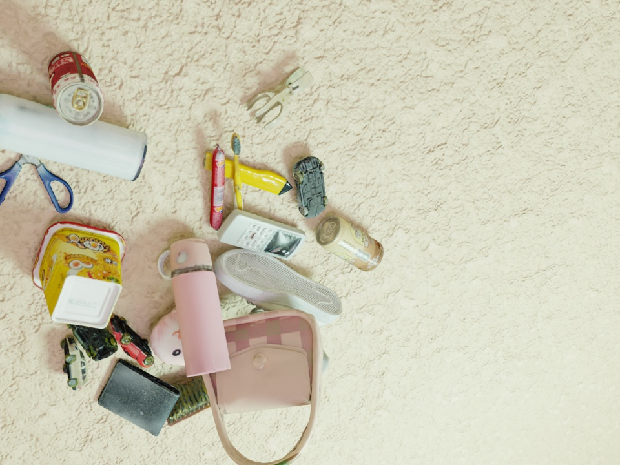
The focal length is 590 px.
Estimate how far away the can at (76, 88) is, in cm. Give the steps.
Edges: (68, 50), (83, 125)
True size parallel to the image plane ≈ 8.8 cm
Size in pixels = √((83 − 68)² + (125 − 50)²) = 76 px
Depth = focal length × true size / size in pixels = 590 × 8.8 / 76 = 68.3 cm
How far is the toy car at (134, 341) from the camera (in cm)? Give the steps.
Edges: (110, 321), (154, 364)
True size parallel to the image plane ≈ 9.8 cm
Size in pixels = √((154 − 110)² + (364 − 321)²) = 62 px
Depth = focal length × true size / size in pixels = 590 × 9.8 / 62 = 93.3 cm
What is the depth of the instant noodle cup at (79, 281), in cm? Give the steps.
Edges: (79, 223), (79, 325)
True size parallel to the image plane ≈ 14.1 cm
Size in pixels = 325 − 223 = 102 px
Depth = focal length × true size / size in pixels = 590 × 14.1 / 102 = 81.6 cm
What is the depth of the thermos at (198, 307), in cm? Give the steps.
Edges: (179, 240), (210, 373)
True size parallel to the image plane ≈ 20.3 cm
Size in pixels = √((210 − 179)² + (373 − 240)²) = 137 px
Depth = focal length × true size / size in pixels = 590 × 20.3 / 137 = 87.4 cm
